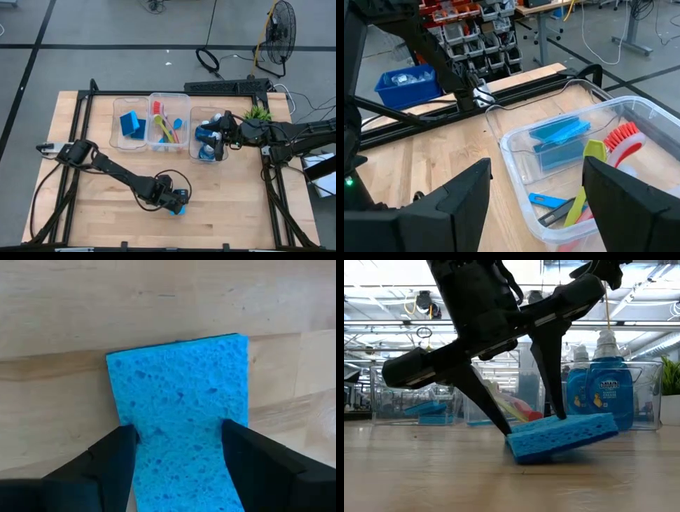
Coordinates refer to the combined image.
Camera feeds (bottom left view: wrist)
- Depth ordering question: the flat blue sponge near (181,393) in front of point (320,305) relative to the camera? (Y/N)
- Y
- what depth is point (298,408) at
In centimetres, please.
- 18.0 centimetres
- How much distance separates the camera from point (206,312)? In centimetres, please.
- 12.3 centimetres
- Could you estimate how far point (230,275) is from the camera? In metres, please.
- 0.125 metres
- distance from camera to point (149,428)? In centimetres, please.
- 10.4 centimetres
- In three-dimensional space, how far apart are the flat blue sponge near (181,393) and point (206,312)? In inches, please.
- 2.0 inches
